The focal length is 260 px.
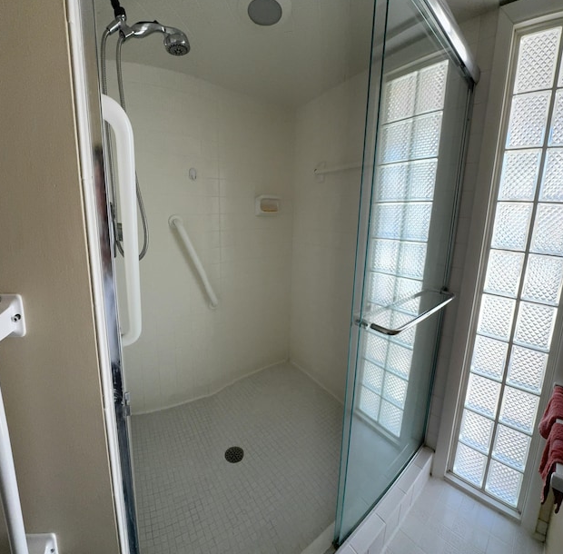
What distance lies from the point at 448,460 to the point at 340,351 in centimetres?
79

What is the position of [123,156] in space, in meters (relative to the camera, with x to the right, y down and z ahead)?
(-0.32, -0.24, 0.52)

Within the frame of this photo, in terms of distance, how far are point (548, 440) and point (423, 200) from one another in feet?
2.97

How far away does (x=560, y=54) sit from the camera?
0.94m

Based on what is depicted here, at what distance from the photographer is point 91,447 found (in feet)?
1.55

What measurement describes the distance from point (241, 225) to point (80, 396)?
1.57m

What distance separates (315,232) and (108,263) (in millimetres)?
1620

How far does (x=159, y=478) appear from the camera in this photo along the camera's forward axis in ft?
4.36

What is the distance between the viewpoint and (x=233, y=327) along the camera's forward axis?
6.68 feet

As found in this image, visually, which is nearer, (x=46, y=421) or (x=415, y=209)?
(x=46, y=421)

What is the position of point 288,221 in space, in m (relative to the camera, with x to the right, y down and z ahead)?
(0.06, -0.46, 2.14)

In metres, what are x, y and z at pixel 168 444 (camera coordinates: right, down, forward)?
(-0.64, 0.95, 1.51)

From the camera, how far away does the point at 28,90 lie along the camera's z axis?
0.35 m

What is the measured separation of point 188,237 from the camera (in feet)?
5.50

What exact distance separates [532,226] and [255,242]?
1.56 metres

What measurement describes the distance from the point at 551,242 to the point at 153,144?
195cm

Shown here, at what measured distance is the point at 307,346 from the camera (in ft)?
7.16

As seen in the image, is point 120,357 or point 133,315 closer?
point 120,357

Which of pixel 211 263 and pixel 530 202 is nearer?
pixel 530 202

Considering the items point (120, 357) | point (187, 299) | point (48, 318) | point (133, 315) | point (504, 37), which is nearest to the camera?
point (48, 318)

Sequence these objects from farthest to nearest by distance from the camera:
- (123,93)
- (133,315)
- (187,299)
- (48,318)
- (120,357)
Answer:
(187,299), (123,93), (133,315), (120,357), (48,318)

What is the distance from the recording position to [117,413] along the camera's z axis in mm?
544

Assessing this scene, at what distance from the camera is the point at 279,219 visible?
6.85ft
